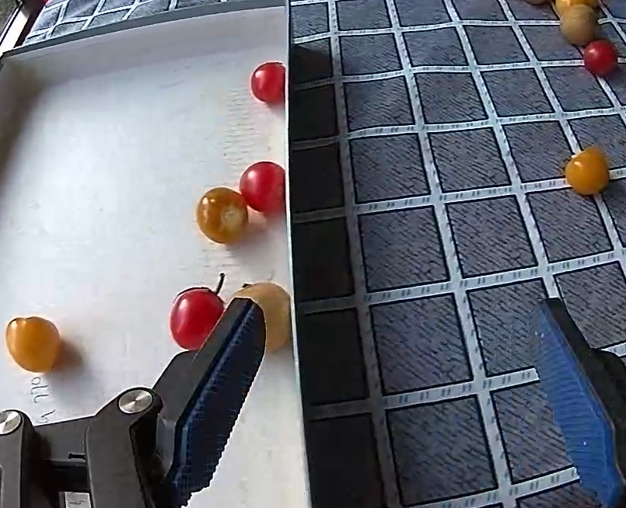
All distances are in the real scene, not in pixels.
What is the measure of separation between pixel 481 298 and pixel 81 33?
275mm

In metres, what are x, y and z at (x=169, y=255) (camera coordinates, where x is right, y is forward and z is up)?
(-0.064, 0.208, -0.002)

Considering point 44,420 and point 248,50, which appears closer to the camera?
point 44,420

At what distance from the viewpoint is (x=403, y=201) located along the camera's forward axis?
0.21m

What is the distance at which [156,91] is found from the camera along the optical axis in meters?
0.26

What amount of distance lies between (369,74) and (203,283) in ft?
0.48

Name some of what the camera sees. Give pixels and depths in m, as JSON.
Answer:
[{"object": "tray", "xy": [96, 54], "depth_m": 0.269}]

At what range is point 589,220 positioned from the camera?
193 millimetres

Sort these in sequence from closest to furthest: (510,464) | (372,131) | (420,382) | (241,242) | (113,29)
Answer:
(510,464) → (420,382) → (241,242) → (372,131) → (113,29)

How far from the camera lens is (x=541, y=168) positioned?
209 mm

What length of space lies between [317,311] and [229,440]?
0.206ft

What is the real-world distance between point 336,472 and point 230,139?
0.538 feet

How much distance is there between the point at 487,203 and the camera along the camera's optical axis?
0.671 feet

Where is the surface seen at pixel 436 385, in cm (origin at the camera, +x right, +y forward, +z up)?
(4.4, 17.0, -5.0)

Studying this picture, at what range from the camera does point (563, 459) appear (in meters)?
0.15

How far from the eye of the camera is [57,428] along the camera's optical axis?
8.0 cm

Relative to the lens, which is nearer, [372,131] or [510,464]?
[510,464]

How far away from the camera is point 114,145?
0.808 ft
